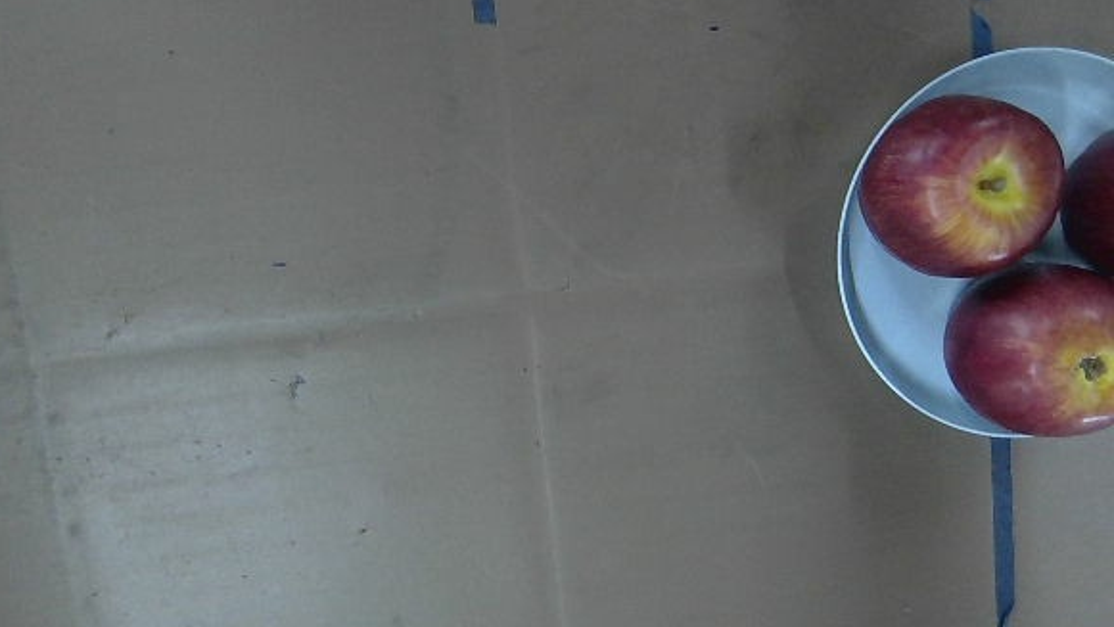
Question: Is the apple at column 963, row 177 too wide for a 20 cm grip?
Answer: Nope.

Question: With the wrist camera held in place, toward which side should the apple be moved to centre it horizontally in the image?
Answer: Left.

Question: Assuming the camera doesn't move, which way should the plate at column 898, row 309 be pushed sideways so it sits in the horizontal centre of the image?
Answer: Left.

Question: If the plate at column 898, row 309 is your reference, is the apple up or down in this image?
Answer: Up.

